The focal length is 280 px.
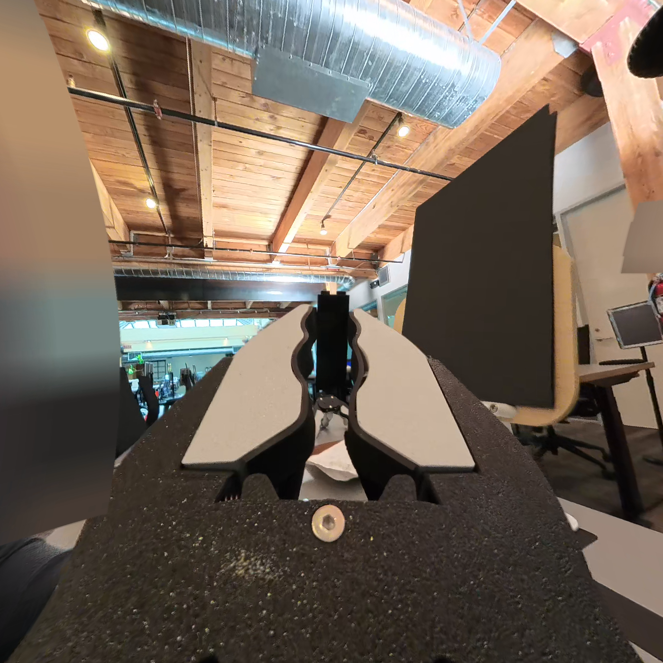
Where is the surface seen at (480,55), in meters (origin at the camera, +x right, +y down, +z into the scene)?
(0.920, -1.706, 1.717)

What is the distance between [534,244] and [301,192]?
3847 millimetres

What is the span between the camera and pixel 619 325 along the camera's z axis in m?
2.15

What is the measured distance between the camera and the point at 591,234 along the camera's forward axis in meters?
3.01

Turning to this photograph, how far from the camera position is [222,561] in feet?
0.15

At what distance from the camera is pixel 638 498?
4.667 feet

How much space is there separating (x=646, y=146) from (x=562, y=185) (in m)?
1.83

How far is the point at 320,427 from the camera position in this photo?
0.85 meters

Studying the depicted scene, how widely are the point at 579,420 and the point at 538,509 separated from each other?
438.5cm

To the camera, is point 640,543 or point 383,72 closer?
point 640,543

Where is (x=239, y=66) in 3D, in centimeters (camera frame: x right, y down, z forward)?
(-76.3, -218.9, 229.7)

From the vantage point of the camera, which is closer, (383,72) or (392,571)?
(392,571)

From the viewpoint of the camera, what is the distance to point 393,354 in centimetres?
9.6

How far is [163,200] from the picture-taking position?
153.99 inches

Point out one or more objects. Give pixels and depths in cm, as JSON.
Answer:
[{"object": "stand", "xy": [480, 269], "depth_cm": 44.5}]

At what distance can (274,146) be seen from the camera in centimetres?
317.5

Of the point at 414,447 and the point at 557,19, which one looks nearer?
the point at 414,447

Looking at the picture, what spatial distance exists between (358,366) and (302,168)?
4.12m
